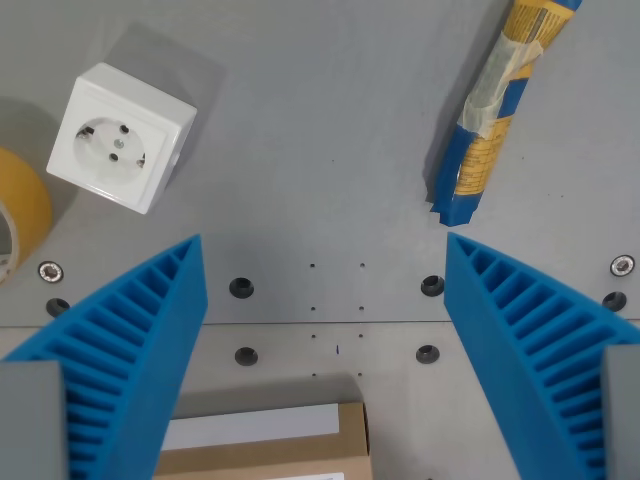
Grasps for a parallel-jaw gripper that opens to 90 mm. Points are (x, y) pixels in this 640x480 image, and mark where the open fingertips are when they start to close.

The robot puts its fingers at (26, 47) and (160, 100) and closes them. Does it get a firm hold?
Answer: No

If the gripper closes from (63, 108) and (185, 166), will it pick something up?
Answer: Yes

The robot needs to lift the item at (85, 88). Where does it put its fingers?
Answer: [[59, 104], [190, 165]]

